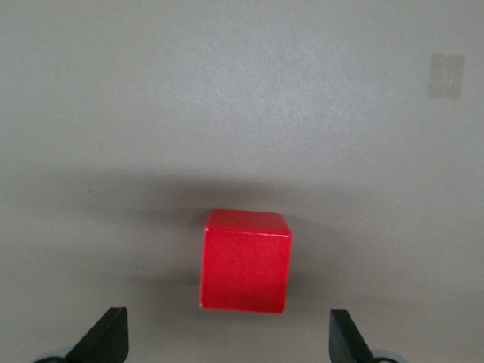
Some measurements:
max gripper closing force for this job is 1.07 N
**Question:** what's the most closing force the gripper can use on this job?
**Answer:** the max closing force is 1.07 N.

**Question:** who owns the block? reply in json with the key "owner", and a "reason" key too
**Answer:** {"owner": null, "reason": "can't tell from the photo"}

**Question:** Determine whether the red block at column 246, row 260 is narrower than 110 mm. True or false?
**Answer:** true

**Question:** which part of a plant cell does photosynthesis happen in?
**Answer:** the chloroplasts

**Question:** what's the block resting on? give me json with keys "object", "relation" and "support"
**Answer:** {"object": "block", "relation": "on", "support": "plain pale surface"}

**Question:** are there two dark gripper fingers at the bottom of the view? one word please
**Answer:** yes

